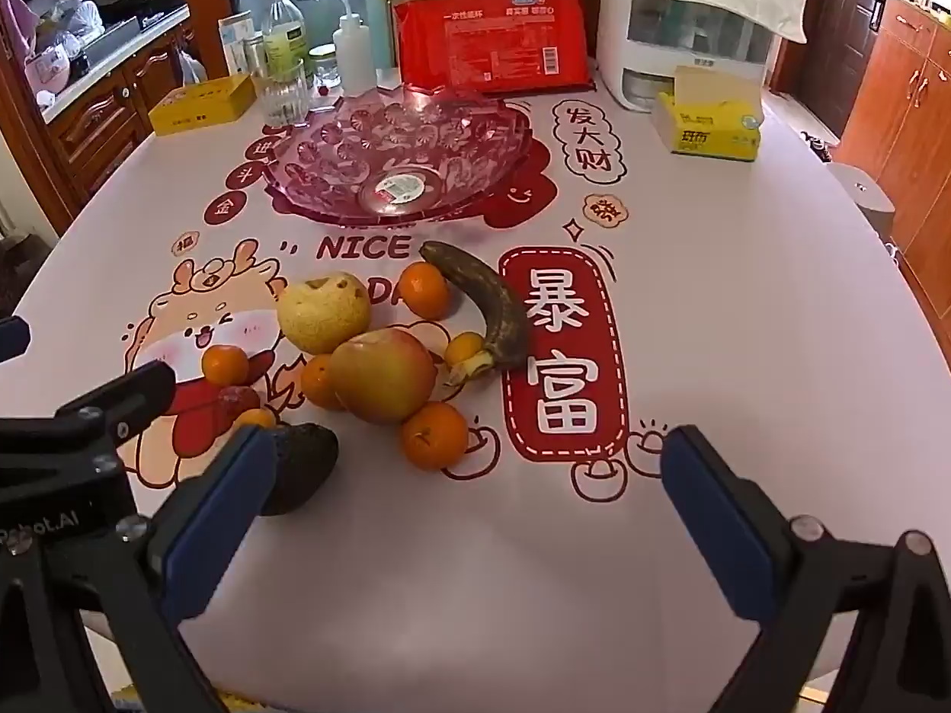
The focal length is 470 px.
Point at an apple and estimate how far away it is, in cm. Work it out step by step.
Position in the image: (383, 372)
Opposite edges: (342, 402), (424, 347)
Apparent span = √((424 - 342)² + (402 - 347)²) = 99 px
True span ≈ 6.3 cm
Depth = focal length · true span / apparent span = 470 · 6.3 / 99 = 29.9 cm
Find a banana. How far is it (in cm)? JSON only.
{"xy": [506, 341], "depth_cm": 32.2}
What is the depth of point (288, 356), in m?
0.361
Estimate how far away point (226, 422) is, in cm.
32.0
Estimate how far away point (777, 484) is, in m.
0.272
